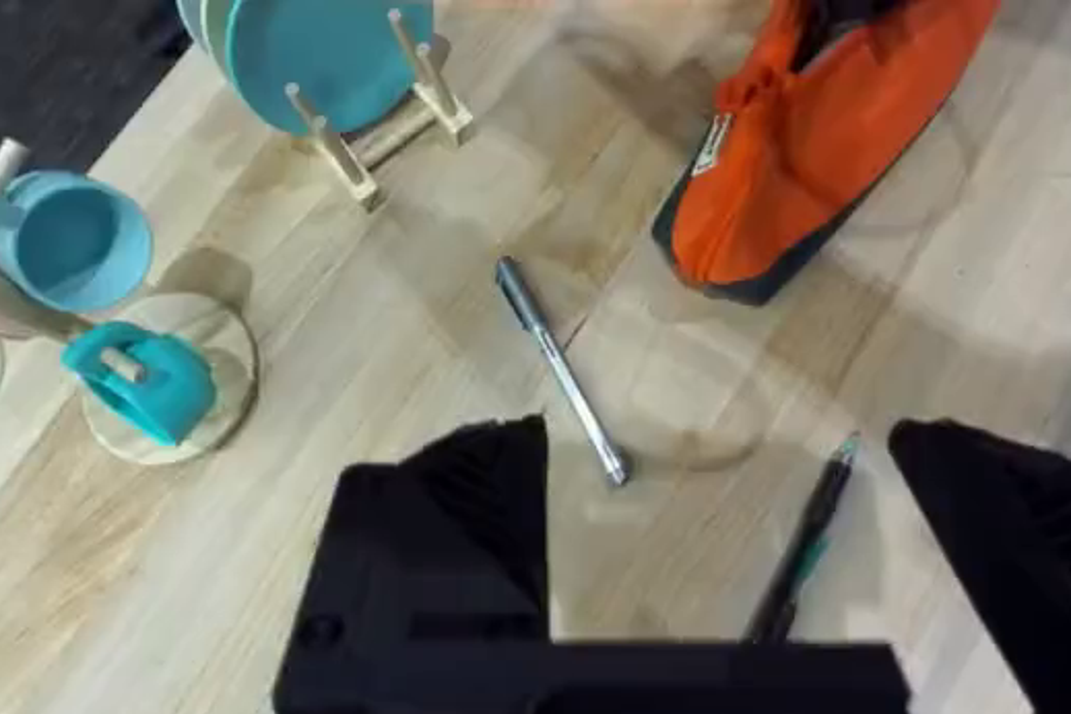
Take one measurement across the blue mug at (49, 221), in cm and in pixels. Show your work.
Actual size ≈ 5.4 cm
Edges: (49, 172), (49, 304)
Apparent size = 304 − 172 = 132 px
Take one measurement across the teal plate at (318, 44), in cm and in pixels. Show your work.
Actual size ≈ 10.1 cm
Edges: (228, 67), (409, 67)
Apparent size = 409 − 228 = 181 px
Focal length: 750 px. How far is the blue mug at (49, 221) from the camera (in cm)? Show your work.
Distance = focal length × actual size ÷ apparent size = 750 × 5.4 ÷ 132 = 30.7 cm
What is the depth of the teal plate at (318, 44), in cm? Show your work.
Distance = focal length × actual size ÷ apparent size = 750 × 10.1 ÷ 181 = 41.9 cm
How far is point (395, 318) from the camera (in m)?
0.428
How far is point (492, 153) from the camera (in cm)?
44.5
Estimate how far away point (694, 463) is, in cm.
39.4
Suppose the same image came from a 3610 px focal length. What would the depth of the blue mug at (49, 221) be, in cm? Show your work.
Distance = focal length × actual size ÷ apparent size = 3610 × 5.4 ÷ 132 = 147.7 cm
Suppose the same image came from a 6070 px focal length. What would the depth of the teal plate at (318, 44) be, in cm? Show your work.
Distance = focal length × actual size ÷ apparent size = 6070 × 10.1 ÷ 181 = 338.7 cm
